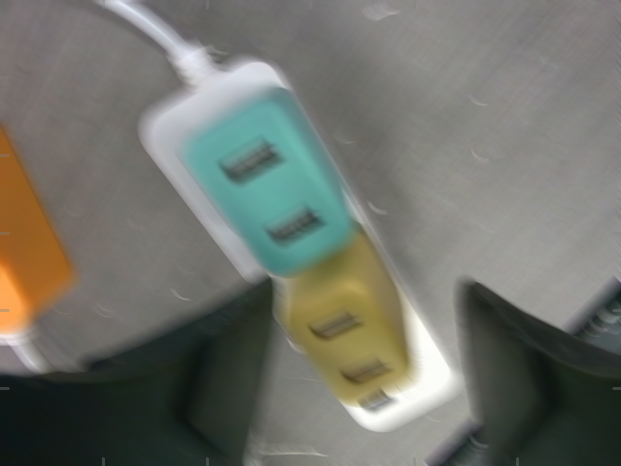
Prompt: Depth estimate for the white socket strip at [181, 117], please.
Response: 12.4 centimeters

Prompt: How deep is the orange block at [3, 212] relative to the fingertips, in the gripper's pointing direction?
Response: 1.5 centimeters

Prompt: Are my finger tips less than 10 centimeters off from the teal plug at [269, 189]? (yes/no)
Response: Yes

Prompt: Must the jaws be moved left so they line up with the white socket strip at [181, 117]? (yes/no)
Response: Yes

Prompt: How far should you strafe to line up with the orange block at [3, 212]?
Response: Left 12.5 centimeters

